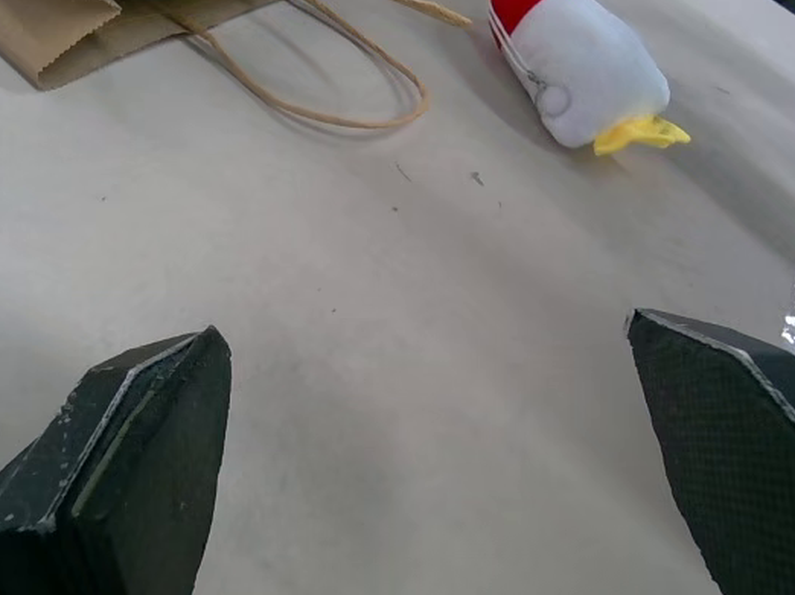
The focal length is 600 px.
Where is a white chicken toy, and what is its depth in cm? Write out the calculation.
Position in the image: (588, 73)
Edges: (532, 97), (639, 36)
Size in the image = sqrt((639 - 532)**2 + (97 - 36)**2) = 123 px
True size ~ 6.1 cm
Depth = focal length * true size / size in the image = 600 * 6.1 / 123 = 29.8 cm
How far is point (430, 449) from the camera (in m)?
0.161
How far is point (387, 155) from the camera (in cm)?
23.2
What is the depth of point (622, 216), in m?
0.269
